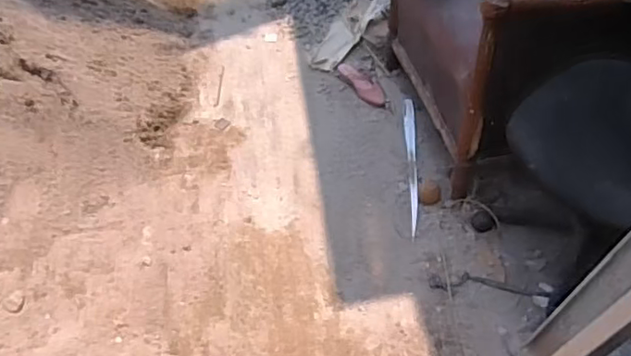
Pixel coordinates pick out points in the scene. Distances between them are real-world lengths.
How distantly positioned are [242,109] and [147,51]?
44.1 centimetres

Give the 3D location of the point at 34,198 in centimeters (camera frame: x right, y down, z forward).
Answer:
(-88.6, 6.6, 183.2)

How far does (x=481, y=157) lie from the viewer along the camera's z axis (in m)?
1.53

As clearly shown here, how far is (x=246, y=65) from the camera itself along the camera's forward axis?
2187 millimetres

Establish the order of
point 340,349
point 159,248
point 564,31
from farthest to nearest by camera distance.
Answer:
point 159,248 > point 340,349 > point 564,31

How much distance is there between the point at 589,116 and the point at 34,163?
1.62 m

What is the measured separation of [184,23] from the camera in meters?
2.33

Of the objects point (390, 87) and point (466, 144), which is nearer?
point (466, 144)

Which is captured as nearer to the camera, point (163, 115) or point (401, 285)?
point (401, 285)

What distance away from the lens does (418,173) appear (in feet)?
5.87

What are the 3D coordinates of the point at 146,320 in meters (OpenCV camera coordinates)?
(-0.462, 0.389, 1.589)

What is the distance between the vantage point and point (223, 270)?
167.0cm

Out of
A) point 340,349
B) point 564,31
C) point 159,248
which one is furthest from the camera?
point 159,248

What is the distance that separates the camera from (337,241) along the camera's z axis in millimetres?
1668

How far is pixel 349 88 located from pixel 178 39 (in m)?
0.72

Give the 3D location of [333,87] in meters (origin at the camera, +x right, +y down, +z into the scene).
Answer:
(0.065, -0.323, 2.077)

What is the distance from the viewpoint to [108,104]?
191.7 centimetres

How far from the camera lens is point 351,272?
63.73 inches

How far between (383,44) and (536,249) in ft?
3.00

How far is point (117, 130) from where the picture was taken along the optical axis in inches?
75.13

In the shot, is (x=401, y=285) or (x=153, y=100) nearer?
(x=401, y=285)

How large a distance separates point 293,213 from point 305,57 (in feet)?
2.32

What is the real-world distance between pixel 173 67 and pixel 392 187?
3.172 feet
